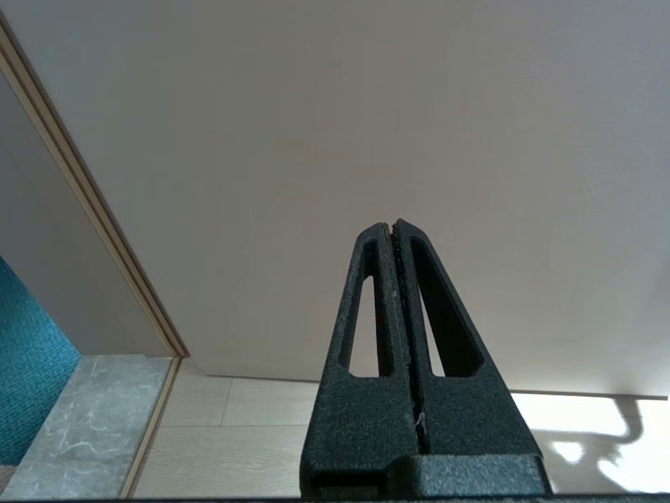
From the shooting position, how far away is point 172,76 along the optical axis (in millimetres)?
558

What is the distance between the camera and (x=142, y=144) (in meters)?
0.63

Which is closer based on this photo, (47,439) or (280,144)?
(280,144)

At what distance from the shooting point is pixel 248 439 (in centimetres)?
88.5

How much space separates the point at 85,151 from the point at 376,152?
413 millimetres

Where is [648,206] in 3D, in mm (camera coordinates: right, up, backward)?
(408, 59, -575)

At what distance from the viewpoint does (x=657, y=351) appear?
748mm

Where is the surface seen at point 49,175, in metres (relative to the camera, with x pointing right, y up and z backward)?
(-0.445, 0.119, -0.719)

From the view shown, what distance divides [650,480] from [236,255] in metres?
0.79

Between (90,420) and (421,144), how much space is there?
86.5 cm

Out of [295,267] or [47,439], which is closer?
[295,267]

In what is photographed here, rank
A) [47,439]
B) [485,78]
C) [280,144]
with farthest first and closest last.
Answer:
[47,439], [280,144], [485,78]

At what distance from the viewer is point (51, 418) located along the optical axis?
95.9 centimetres

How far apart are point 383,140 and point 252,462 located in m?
0.64

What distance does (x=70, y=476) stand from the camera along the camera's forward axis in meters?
0.86

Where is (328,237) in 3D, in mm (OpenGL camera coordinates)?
(-11, 20, -691)

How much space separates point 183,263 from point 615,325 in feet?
2.38

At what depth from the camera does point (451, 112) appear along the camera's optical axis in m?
0.54

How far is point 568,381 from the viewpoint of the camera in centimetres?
83.7

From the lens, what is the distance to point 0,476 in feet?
2.94

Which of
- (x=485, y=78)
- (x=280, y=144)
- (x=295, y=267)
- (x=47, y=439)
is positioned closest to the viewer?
(x=485, y=78)

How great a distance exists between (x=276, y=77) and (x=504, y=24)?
0.26 metres

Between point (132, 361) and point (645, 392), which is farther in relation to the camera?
point (132, 361)
